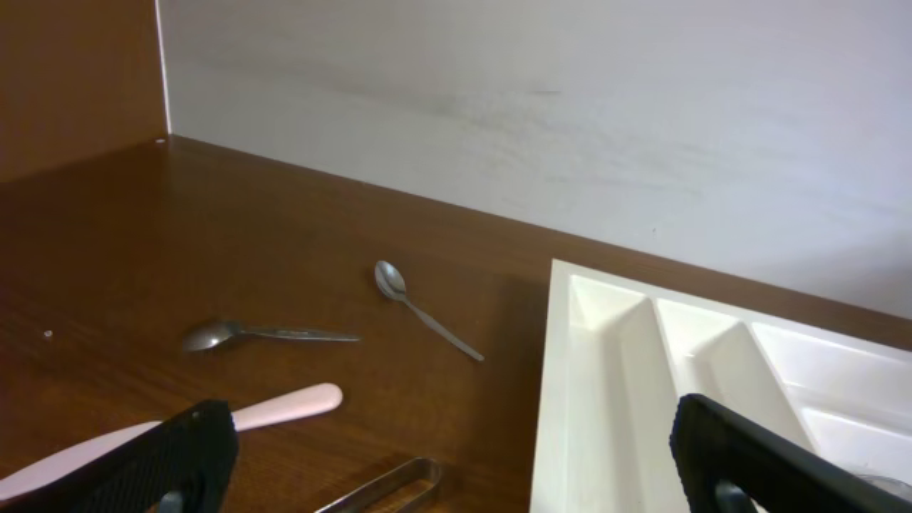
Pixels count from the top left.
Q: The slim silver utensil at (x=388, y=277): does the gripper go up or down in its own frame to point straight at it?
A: down
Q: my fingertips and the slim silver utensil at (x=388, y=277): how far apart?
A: 354 millimeters
